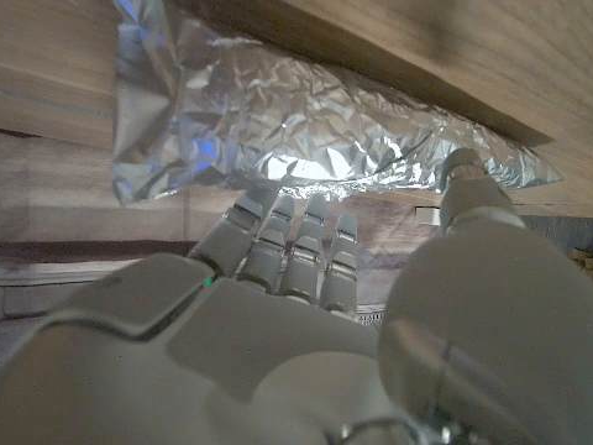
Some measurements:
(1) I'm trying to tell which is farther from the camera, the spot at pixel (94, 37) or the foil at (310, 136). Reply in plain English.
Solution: The spot at pixel (94, 37), it's more distant.
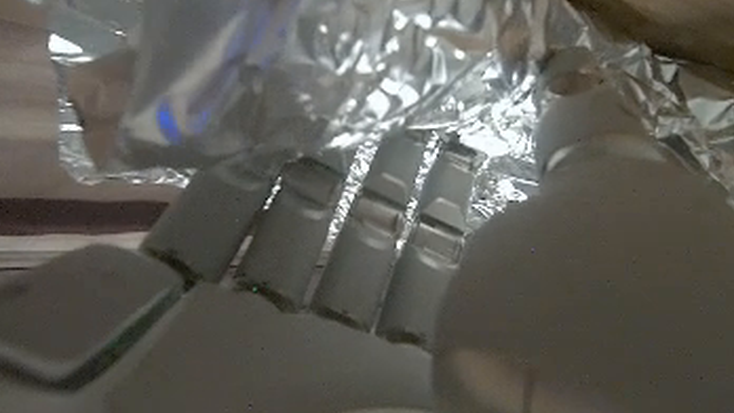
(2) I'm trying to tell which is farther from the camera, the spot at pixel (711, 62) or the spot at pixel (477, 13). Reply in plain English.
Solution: The spot at pixel (711, 62), it's more distant.
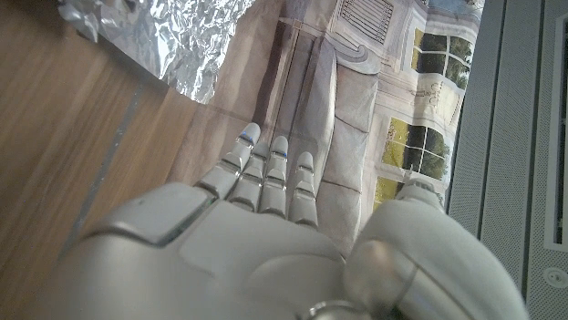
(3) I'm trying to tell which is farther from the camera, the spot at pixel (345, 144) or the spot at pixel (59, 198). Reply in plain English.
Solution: The spot at pixel (345, 144), it's more distant.
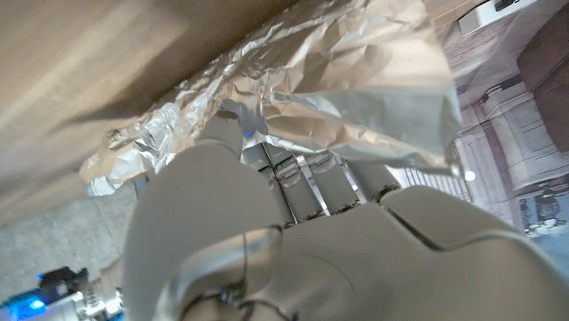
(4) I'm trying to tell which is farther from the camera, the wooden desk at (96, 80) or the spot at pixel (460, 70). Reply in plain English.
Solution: The spot at pixel (460, 70), it's more distant.
